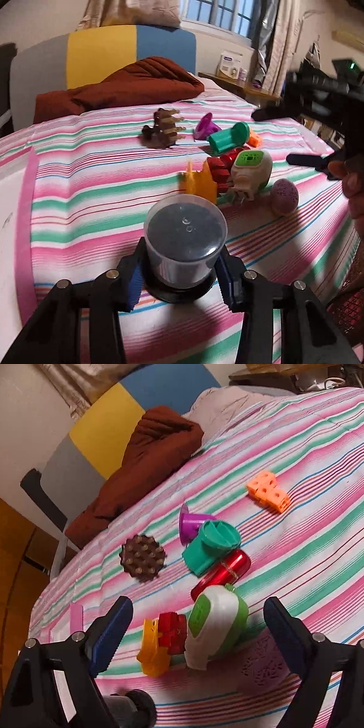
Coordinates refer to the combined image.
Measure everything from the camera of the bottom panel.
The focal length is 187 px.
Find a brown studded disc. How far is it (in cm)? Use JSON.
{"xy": [141, 560], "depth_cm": 25.0}
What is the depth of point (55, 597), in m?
0.488
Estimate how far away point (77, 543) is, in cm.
48.9
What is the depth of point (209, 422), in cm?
48.3
